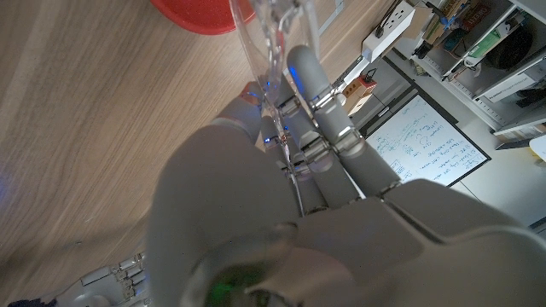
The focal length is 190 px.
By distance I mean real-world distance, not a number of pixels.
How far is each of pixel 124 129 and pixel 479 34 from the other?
2.138 metres

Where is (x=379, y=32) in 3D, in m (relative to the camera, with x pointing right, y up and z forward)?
(0.306, 0.348, 0.550)

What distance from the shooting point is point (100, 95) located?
250 mm

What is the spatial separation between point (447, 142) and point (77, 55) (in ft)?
7.752

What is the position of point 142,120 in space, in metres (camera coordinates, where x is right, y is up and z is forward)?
(-0.221, 0.065, 0.316)

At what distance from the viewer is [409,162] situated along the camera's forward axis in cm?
184.5

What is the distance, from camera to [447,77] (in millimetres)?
1752

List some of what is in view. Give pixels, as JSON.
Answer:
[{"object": "glasses", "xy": [275, 34]}]

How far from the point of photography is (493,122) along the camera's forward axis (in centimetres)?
165.3

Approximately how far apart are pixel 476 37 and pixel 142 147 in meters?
2.133

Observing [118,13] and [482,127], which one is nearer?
[118,13]

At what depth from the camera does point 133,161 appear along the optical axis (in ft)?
1.218

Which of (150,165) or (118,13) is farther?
(150,165)

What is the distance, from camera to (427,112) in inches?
70.62

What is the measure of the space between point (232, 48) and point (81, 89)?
8.31 inches

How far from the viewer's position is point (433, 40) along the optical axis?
1.604 meters

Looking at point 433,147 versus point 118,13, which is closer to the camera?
point 118,13

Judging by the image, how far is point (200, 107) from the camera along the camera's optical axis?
1.236ft
